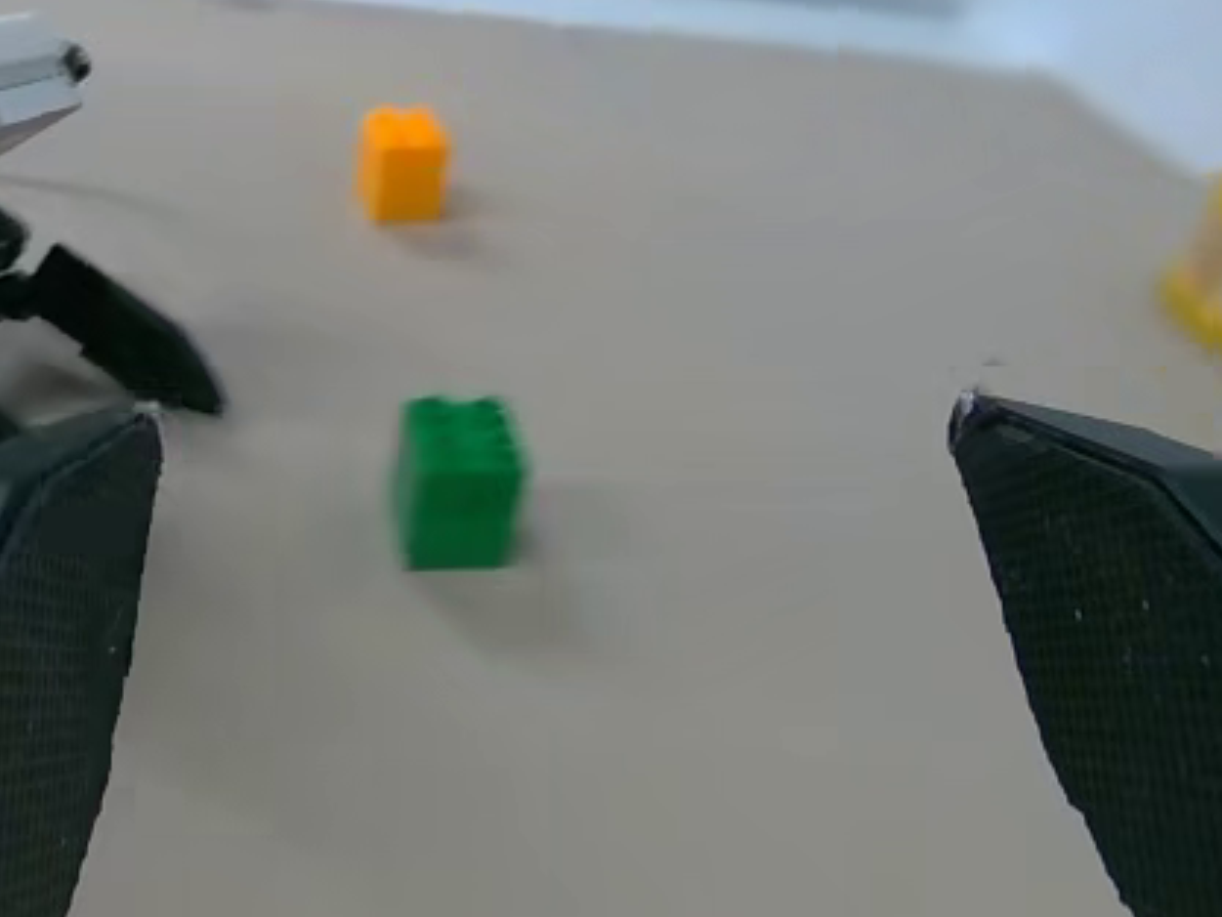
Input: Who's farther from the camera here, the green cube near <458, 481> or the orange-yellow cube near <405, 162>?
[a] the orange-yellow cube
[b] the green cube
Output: [a] the orange-yellow cube
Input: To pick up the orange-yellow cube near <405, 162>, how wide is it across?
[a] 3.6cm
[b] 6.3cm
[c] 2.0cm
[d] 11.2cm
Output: [a] 3.6cm
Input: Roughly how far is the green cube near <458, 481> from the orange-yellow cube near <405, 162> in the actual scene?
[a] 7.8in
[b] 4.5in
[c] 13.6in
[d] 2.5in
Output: [a] 7.8in
